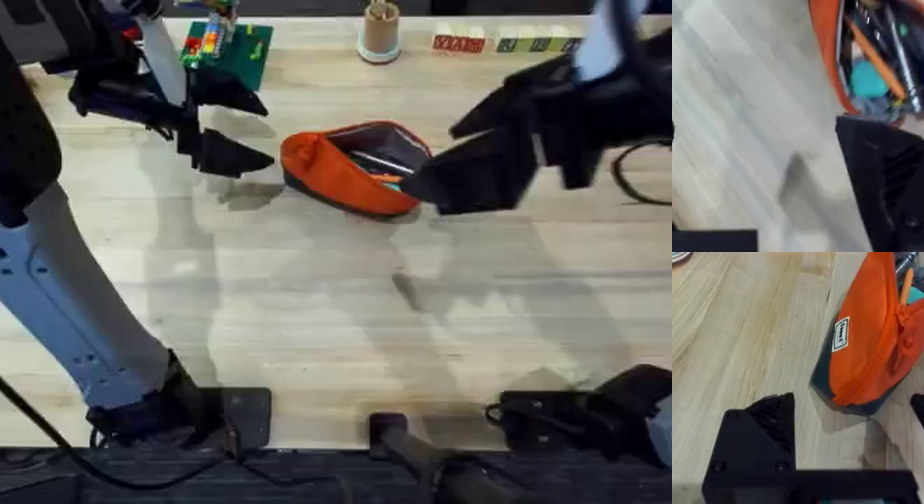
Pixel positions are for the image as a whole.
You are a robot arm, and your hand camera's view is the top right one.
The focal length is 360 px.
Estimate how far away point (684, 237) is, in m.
0.096
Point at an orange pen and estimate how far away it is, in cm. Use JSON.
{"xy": [873, 59], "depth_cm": 37.7}
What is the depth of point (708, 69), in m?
0.490
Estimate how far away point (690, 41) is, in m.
0.508
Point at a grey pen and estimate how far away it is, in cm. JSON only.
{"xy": [905, 71], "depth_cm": 35.9}
